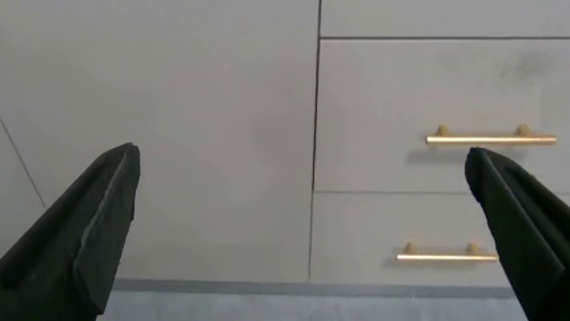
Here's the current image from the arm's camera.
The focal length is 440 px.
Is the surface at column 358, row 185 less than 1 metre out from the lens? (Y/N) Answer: Y
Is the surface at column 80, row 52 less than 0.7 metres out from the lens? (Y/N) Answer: Y
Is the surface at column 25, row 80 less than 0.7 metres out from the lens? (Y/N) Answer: Y
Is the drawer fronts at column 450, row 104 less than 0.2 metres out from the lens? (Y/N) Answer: N
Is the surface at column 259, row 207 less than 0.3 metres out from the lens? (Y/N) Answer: N
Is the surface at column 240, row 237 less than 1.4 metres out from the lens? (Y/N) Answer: Y
